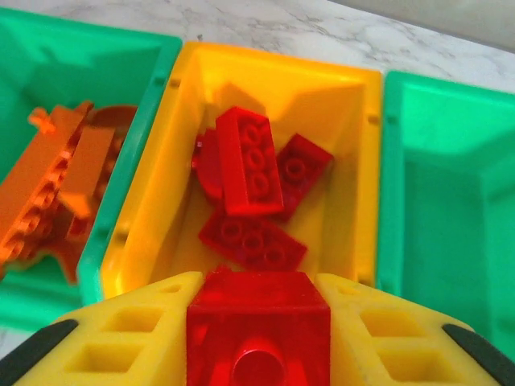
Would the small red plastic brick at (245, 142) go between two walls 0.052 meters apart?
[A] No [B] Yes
B

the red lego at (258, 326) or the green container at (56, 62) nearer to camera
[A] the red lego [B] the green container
A

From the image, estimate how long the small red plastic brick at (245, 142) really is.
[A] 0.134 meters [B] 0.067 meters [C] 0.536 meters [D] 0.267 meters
B

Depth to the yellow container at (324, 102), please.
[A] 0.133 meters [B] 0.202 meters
B

